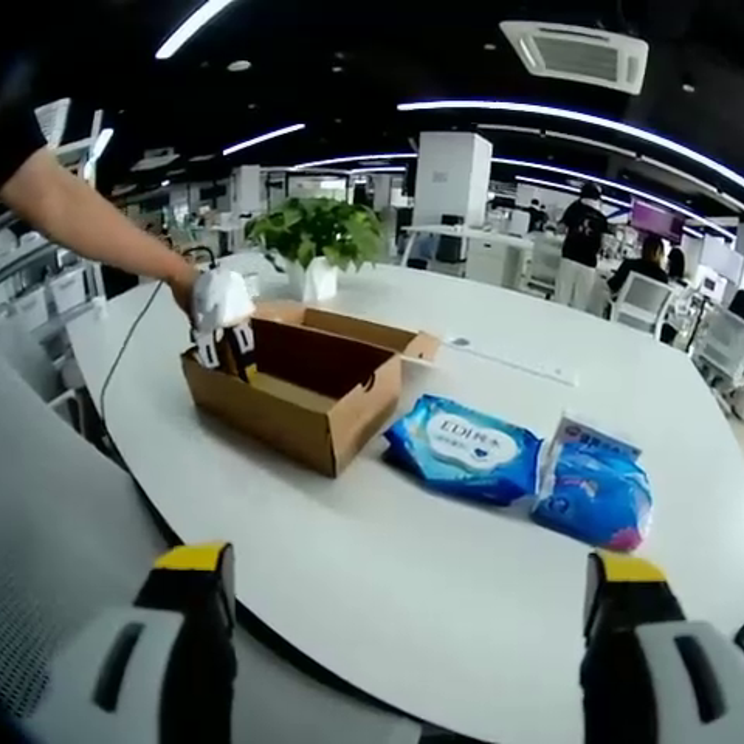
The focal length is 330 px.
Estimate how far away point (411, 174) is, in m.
5.171
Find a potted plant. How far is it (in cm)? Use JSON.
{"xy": [323, 236], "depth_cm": 72.9}
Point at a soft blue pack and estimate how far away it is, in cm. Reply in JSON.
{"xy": [467, 453], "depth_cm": 35.5}
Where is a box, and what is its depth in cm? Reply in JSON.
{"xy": [323, 394], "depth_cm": 48.0}
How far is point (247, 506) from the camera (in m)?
0.303
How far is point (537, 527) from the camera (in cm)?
30.9
